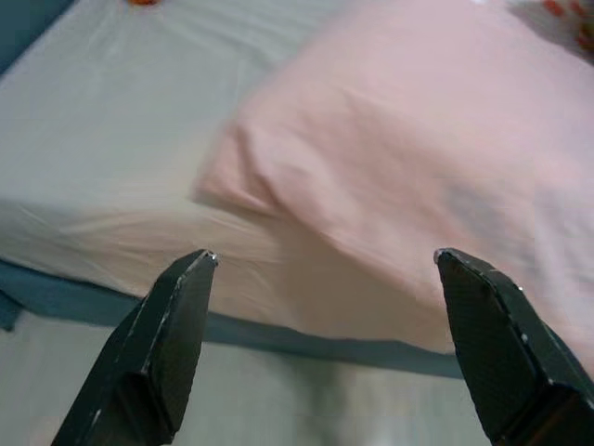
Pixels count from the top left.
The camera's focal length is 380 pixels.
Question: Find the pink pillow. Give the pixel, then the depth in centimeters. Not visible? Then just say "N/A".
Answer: (419, 157), 32.4 centimetres

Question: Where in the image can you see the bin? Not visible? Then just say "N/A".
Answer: N/A

